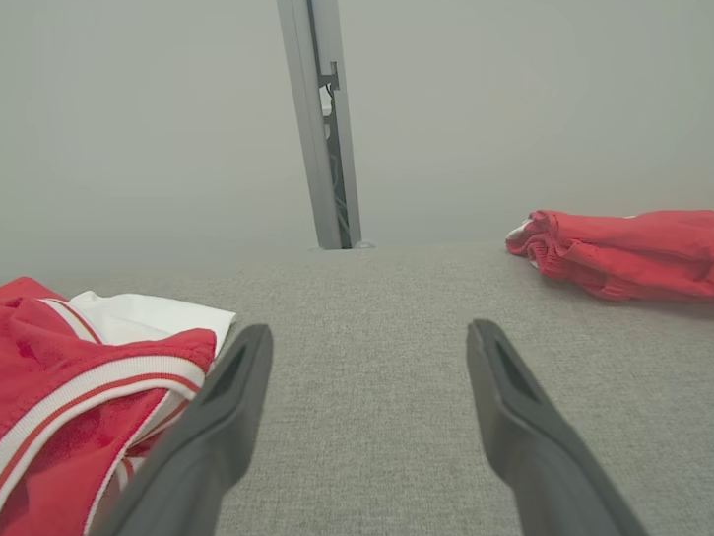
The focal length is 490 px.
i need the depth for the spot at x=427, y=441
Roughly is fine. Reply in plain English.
Roughly 225 millimetres.
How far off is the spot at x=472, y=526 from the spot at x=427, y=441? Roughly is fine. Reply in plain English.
Best guess: 45 millimetres.
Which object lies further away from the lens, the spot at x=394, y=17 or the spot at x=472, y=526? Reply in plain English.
The spot at x=394, y=17 is further away.
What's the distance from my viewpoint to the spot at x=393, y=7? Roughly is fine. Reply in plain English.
Roughly 617 millimetres from the viewpoint.
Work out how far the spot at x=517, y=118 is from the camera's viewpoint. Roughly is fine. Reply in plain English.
That's 666 millimetres.
